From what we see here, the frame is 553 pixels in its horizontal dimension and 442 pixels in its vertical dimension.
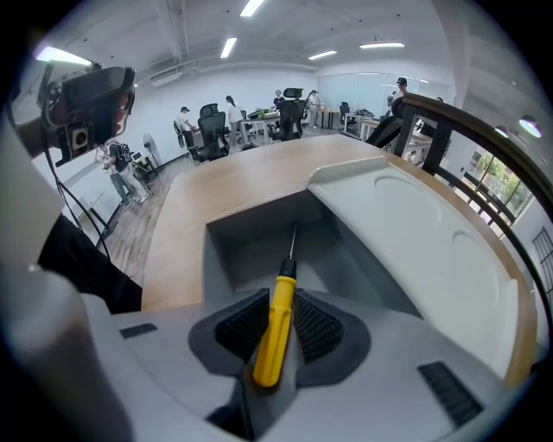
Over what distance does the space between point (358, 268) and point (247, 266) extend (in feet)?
0.41

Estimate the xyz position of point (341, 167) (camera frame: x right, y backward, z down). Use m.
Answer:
(0.070, -0.126, -0.063)

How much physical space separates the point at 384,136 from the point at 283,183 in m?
0.86

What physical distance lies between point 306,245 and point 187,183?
394 millimetres

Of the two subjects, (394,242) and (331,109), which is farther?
(331,109)

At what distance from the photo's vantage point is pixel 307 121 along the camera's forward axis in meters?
4.21

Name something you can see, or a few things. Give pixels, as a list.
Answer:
- screwdriver (275, 320)

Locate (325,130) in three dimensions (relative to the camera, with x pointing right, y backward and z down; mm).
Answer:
(1780, -4055, -3506)

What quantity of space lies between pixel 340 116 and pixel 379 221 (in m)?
6.09

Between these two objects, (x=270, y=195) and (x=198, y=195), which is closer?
(x=270, y=195)

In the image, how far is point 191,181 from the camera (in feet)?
1.15

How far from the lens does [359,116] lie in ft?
9.66

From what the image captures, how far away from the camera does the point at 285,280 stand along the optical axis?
11.6 cm

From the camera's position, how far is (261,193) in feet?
0.82

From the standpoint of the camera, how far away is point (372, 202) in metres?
0.10

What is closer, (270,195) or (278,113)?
(270,195)

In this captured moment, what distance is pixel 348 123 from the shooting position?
11.999 ft

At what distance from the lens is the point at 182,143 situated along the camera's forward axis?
2.97 meters
